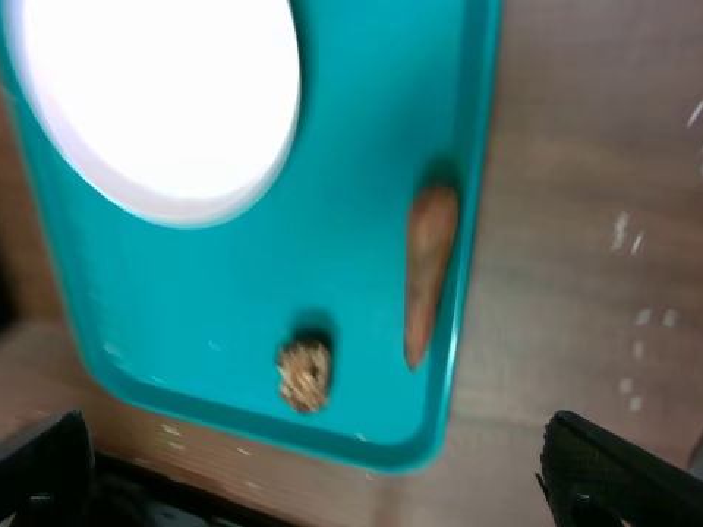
Q: Give the vertical distance between the gripper's pointing direction and the white bowl at [161, 78] in the hand-mounted camera view.
A: 5 centimetres up B: 5 centimetres down
A: A: 5 centimetres up
Q: How far to go forward till I'm level with the white bowl at [161, 78]?
A: 23 centimetres B: 45 centimetres C: 12 centimetres D: 6 centimetres
A: A: 23 centimetres
Q: For alignment with the white bowl at [161, 78], would you move the gripper left or right?
A: right B: left
A: B: left
